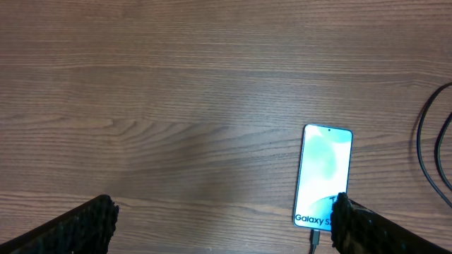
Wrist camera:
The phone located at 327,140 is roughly 7.6 cm across.
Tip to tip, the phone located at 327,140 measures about 15.6 cm.
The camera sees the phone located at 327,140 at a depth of 35.5 cm.
